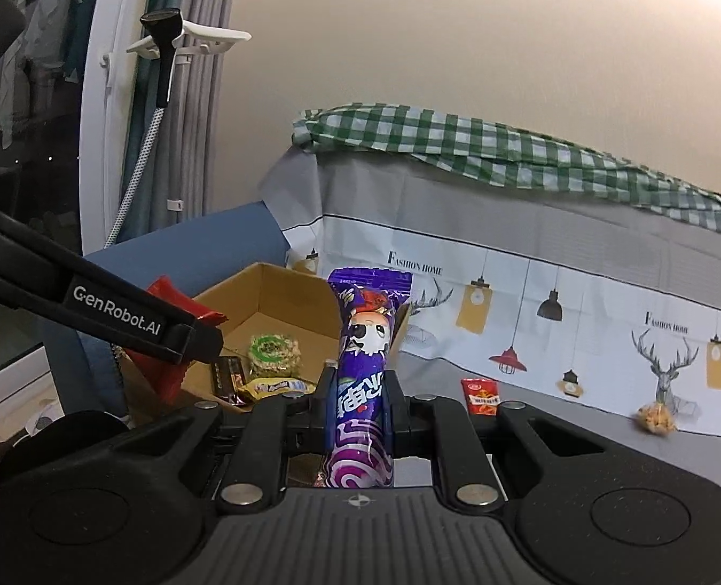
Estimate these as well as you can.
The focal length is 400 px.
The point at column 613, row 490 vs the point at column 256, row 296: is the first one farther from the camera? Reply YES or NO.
NO
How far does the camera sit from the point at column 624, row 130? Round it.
~80 cm
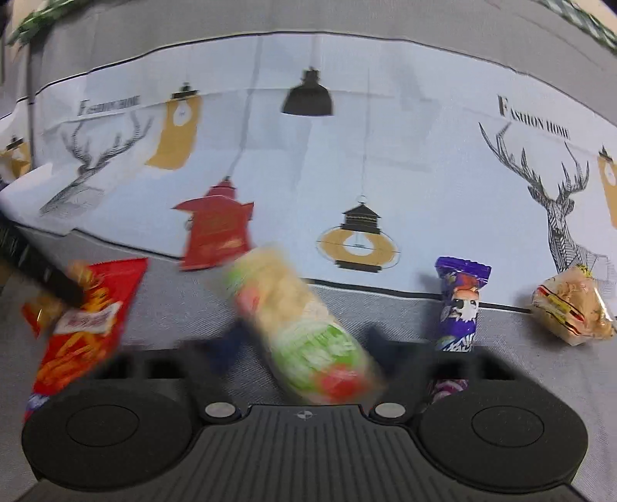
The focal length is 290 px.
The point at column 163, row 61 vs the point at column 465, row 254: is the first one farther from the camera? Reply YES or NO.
YES
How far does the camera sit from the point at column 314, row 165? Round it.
~27 cm
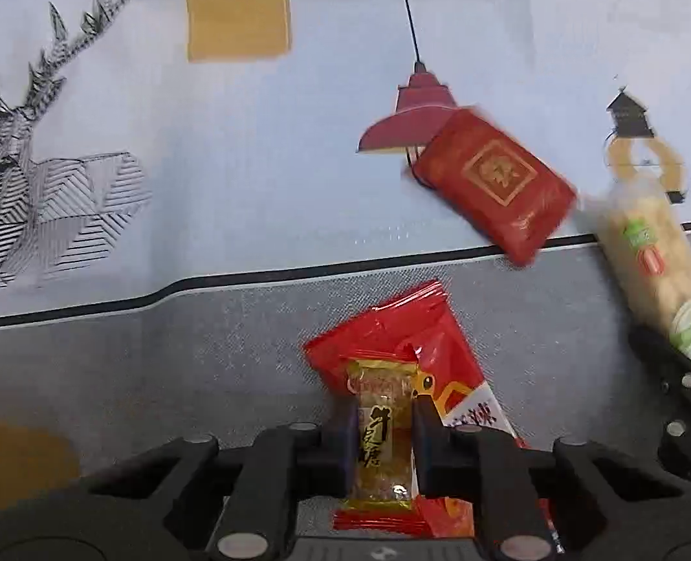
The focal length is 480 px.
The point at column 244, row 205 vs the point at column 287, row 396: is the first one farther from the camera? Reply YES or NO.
YES
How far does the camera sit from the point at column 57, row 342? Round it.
~20 cm
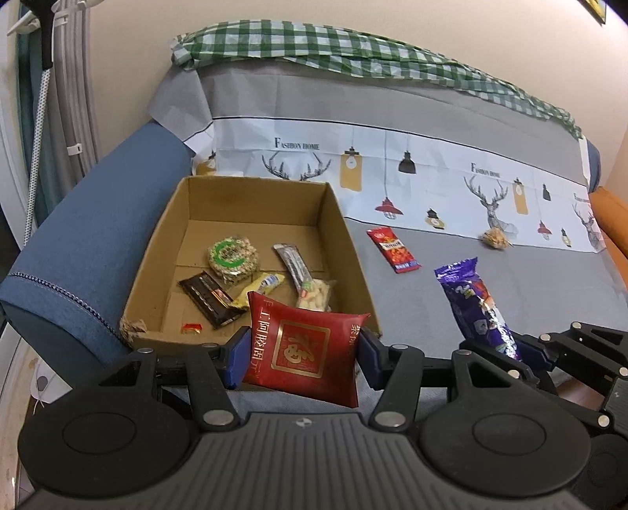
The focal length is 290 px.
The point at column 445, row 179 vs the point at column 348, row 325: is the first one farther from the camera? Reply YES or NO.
YES
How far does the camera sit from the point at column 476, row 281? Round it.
~16 cm
